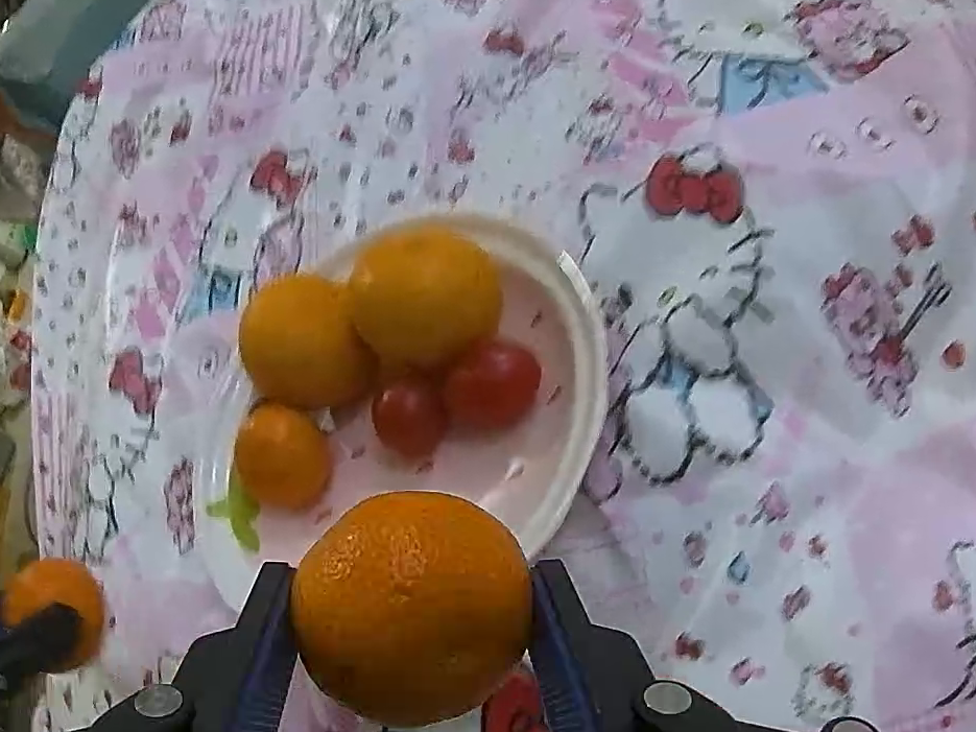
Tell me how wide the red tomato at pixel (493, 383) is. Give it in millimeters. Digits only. 34
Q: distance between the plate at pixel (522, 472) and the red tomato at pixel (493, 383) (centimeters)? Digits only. 3.4
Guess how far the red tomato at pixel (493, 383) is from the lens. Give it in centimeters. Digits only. 23.5
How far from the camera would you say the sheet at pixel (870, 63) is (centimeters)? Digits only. 18.6
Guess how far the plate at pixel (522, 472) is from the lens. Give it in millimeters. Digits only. 236
